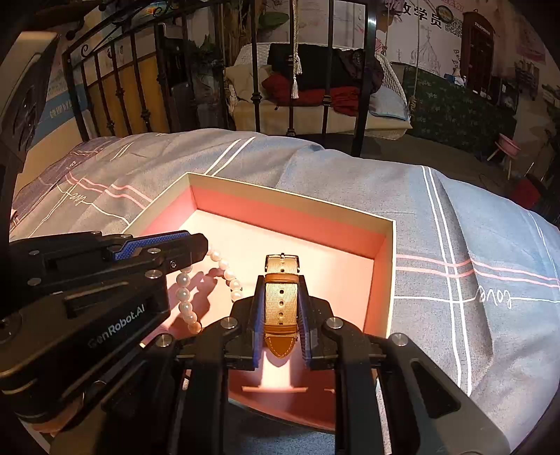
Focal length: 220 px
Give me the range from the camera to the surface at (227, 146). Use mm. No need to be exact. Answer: 304mm.
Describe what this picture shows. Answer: A black robotic gripper holds a gold-coloured watch over an open pink-lined box containing a string of pearl-like beads, on a surface covered with striped grey-blue cloth.
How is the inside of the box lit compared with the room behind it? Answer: Brightly lit, while the room is dimmer
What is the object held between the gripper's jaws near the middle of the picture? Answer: A wristwatch
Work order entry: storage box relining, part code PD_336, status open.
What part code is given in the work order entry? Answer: PD_336
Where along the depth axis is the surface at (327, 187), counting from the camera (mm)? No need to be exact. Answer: 255mm.
